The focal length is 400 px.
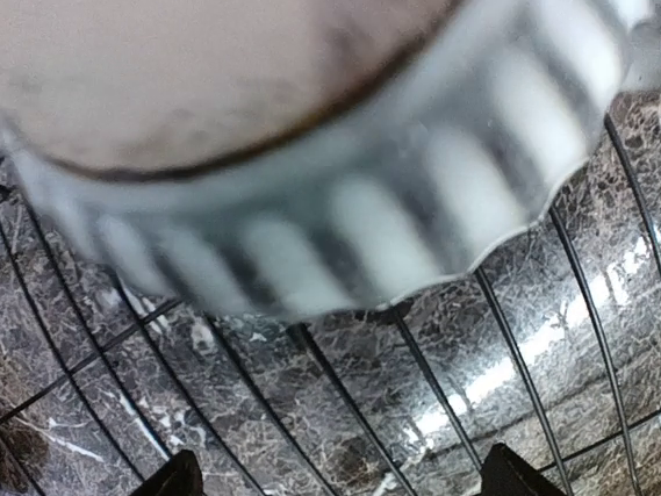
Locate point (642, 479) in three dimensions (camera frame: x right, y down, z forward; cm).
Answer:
(14.6, 10.6, 12.3)

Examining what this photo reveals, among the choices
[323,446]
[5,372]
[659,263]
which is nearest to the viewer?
[659,263]

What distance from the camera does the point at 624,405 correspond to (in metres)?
0.120

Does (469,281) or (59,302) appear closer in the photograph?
(469,281)

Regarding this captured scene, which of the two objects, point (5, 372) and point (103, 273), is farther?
point (5, 372)

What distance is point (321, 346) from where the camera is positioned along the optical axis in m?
0.139

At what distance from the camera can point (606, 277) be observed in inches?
4.52

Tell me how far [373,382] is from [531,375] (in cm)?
5.8

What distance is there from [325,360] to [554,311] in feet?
0.273

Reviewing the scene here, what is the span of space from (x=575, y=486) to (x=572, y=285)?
0.316 ft

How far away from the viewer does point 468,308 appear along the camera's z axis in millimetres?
127

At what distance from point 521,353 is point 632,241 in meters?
0.057

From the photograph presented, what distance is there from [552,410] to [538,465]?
28mm

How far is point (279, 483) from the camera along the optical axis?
0.156 metres

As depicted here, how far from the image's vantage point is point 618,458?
124 mm

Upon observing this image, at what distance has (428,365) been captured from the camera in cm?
13.3

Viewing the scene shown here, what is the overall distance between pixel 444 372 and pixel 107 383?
0.154 metres

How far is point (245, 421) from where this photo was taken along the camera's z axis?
6.00 inches

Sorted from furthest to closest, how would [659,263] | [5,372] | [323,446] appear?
[5,372] → [323,446] → [659,263]

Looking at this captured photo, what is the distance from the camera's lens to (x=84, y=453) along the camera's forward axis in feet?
0.602

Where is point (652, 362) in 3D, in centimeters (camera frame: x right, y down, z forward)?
(12.6, 4.4, 11.5)

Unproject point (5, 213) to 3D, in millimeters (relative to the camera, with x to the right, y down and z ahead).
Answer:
(-172, -20, 162)
